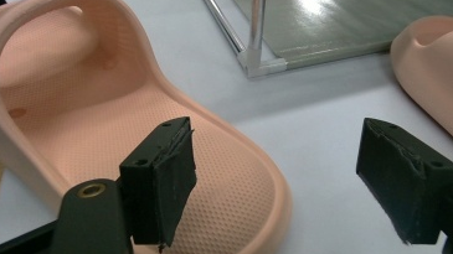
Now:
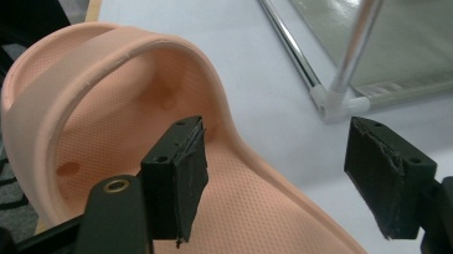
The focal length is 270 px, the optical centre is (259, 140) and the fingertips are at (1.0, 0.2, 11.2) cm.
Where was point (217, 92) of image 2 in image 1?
[145, 43]
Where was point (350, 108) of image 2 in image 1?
[270, 67]
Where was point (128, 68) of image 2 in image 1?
[72, 39]
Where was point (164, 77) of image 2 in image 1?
[104, 44]
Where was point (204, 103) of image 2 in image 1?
[138, 59]
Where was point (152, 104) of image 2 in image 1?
[94, 66]
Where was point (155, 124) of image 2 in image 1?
[99, 80]
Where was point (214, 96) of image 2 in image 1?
[142, 47]
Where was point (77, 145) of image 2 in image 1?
[24, 96]
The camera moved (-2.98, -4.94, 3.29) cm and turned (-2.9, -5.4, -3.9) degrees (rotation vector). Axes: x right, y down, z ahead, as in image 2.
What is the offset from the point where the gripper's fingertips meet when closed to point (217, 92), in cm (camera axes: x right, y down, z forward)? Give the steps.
In image 1: (145, 43)
Lens distortion: small
Without the rotation = (145, 43) rotated by (2.9, 5.4, 3.9) degrees = (179, 24)
Disparity in y = 24 - 92 = -68 px
Pixels from centre = 24 - 140 = -116 px
Depth = (focal length × move down - pixels from centre × move ahead) / disparity = (270 × (-4.94) - (-116) × 3.29) / (-68) = (-1333.8 - (-381.64)) / (-68) = -952.16 / (-68) = 14.0 cm
Right of the camera = (x - centre x) × depth / focal length = (217 - 259) × 14.0 / 270 = -2.2 cm
Down from the camera = (y - centre y) × depth / focal length = (92 - 140) × 14.0 / 270 = -2.5 cm
From the fingertips = (right, down, depth) - fingertips = (-2.2, -2.5, 14.0) - (1.0, 0.2, 11.2) = (-3.2, -2.7, 2.8) cm
Between the fingers? no
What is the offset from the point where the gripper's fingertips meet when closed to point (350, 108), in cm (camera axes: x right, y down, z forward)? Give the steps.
In image 1: (270, 67)
Lens distortion: small
Without the rotation = (270, 67) rotated by (2.9, 5.4, 3.9) degrees = (302, 53)
Disparity in y = 53 - 108 = -55 px
Pixels from centre = 53 - 140 = -87 px
Depth = (focal length × move down - pixels from centre × move ahead) / disparity = (270 × (-4.94) - (-87) × 3.29) / (-55) = (-1333.8 - (-286.23)) / (-55) = -1047.57 / (-55) = 19.0 cm
Right of the camera = (x - centre x) × depth / focal length = (350 - 259) × 19.0 / 270 = 6.4 cm
Down from the camera = (y - centre y) × depth / focal length = (108 - 140) × 19.0 / 270 = -2.3 cm
From the fingertips = (right, down, depth) - fingertips = (6.4, -2.3, 19.0) - (1.0, 0.2, 11.2) = (5.4, -2.5, 7.8) cm
Between the fingers? no
